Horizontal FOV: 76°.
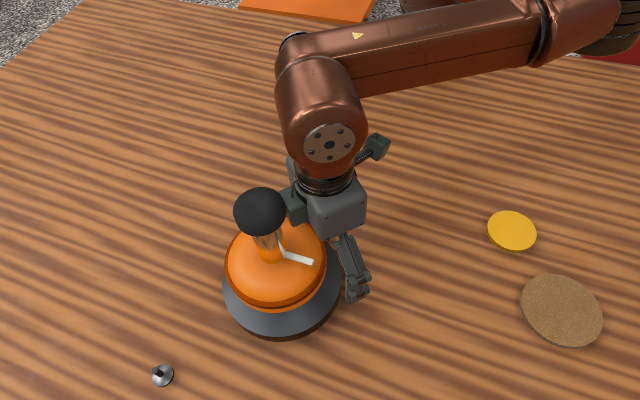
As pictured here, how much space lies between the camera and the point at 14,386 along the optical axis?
54.6 centimetres

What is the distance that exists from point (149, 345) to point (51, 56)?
0.796m

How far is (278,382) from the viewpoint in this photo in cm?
52.6

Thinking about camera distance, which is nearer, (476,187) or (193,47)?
(476,187)

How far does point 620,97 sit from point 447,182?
15.68 inches

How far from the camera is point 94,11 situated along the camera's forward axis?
1091 mm

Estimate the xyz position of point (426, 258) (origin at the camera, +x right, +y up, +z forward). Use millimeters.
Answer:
(158, -87, 613)

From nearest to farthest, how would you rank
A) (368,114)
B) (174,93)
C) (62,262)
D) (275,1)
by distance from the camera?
(62,262) → (368,114) → (174,93) → (275,1)

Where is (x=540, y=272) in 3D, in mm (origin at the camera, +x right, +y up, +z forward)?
(314, -103, 588)

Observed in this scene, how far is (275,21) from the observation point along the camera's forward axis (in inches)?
39.57

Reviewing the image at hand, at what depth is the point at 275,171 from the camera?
73.0 centimetres

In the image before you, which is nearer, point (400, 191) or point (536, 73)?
point (400, 191)

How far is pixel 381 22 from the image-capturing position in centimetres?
40.6

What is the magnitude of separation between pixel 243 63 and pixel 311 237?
21.27 inches

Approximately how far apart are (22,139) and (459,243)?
2.783ft

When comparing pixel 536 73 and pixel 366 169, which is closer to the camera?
pixel 366 169

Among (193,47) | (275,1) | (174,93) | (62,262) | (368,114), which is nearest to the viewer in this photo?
(62,262)

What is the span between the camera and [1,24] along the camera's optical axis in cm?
273.4

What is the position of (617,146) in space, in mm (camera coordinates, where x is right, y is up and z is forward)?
(512, 92, 710)

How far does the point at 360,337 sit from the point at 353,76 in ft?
1.114

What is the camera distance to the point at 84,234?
0.679 meters

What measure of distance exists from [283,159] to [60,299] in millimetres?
411

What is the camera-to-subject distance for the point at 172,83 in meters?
0.893
